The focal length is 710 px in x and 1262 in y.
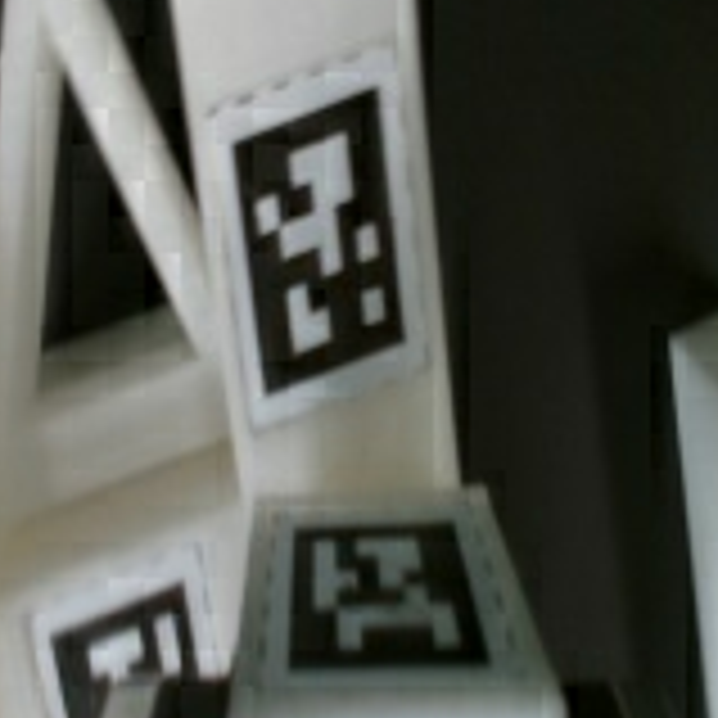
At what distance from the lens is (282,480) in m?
0.098

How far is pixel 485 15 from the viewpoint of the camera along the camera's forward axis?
189 mm

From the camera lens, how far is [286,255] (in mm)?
94

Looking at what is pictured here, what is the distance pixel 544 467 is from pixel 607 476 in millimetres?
18

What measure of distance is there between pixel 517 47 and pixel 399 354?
11.0 cm

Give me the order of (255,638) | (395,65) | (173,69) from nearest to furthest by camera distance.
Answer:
1. (255,638)
2. (395,65)
3. (173,69)

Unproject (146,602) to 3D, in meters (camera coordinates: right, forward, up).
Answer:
(-0.030, 0.100, -0.019)

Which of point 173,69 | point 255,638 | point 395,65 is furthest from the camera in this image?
point 173,69

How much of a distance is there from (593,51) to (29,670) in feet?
0.520

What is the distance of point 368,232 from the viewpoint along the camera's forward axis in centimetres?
9.4

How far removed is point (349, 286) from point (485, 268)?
0.109m

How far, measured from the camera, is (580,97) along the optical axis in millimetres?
193

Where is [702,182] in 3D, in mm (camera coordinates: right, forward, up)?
(93, 198, 27)

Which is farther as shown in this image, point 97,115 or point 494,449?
point 494,449

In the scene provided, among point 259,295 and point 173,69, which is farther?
point 173,69

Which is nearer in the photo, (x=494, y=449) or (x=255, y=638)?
(x=255, y=638)

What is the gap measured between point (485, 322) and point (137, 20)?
0.104 m

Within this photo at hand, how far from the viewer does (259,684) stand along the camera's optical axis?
0.062m

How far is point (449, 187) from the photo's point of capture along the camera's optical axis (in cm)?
19.4

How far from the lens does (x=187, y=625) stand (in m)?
0.101

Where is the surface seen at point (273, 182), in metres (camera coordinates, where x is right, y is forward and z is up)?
(-0.011, 0.093, 0.013)

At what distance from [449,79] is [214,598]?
0.118m

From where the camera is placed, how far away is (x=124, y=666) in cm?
10.1
